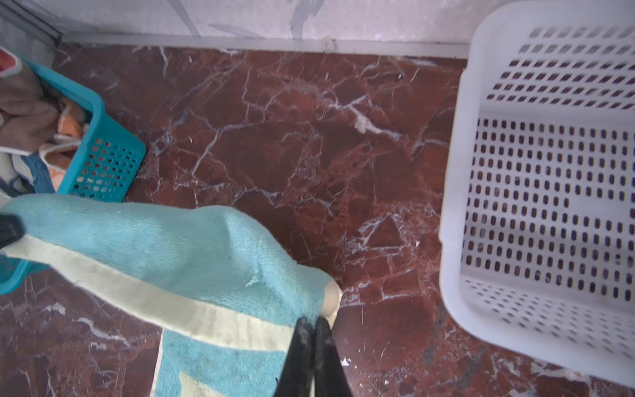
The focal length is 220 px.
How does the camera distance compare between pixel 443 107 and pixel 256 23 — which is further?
pixel 256 23

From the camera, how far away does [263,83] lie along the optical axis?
14.14 inches

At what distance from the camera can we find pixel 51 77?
30.8 centimetres

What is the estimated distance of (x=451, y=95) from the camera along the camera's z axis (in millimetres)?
293

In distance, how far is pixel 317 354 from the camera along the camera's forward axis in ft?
0.240

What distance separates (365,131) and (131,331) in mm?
454

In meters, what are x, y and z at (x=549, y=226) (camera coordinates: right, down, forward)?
(0.261, 0.027, 0.243)

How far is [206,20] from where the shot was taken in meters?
0.389

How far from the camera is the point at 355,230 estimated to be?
29.6 centimetres

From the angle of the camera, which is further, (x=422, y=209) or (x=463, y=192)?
(x=422, y=209)

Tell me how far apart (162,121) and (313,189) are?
296 millimetres

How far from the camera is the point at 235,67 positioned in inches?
14.76

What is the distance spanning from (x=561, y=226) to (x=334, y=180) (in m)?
0.253

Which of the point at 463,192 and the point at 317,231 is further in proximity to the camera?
the point at 317,231

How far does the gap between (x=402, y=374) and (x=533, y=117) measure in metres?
0.321

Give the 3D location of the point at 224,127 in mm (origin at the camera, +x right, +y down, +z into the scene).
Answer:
(-138, -110, 363)

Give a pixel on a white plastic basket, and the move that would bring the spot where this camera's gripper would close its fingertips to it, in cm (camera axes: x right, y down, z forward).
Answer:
(550, 171), offset (27.1, -8.0, 15.6)

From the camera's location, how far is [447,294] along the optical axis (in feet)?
0.571
